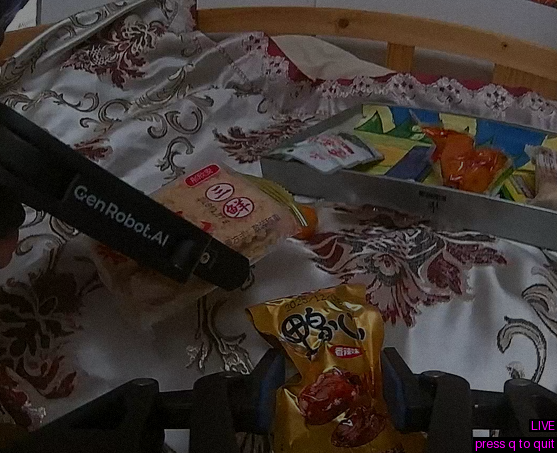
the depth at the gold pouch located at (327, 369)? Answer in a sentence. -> The depth of the gold pouch located at (327, 369) is 0.127 meters.
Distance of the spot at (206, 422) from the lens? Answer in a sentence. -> In camera coordinates, the spot at (206, 422) has a depth of 0.069 meters.
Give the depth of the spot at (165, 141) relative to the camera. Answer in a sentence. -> Seen from the camera, the spot at (165, 141) lies at a depth of 0.461 meters.
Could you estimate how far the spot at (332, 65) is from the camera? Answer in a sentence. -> The camera sees the spot at (332, 65) at a depth of 0.633 meters.
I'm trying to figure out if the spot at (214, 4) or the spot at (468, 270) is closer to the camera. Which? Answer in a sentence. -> Comparing the spot at (214, 4) and the spot at (468, 270), the smaller distance from the camera belongs to the spot at (468, 270).
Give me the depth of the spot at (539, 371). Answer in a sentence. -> The depth of the spot at (539, 371) is 0.162 meters.
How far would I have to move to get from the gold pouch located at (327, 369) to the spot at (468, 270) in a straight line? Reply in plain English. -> Straight-line distance, the gold pouch located at (327, 369) to the spot at (468, 270): 0.142 meters.
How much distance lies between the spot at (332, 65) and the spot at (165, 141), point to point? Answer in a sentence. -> A string stretched from the spot at (332, 65) to the spot at (165, 141) would measure 0.331 meters.
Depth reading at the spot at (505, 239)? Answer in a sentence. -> Along the camera's viewing axis, the spot at (505, 239) is 0.270 meters out.
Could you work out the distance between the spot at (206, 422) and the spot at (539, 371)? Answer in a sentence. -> The segment joining the spot at (206, 422) and the spot at (539, 371) has a length of 0.179 meters.
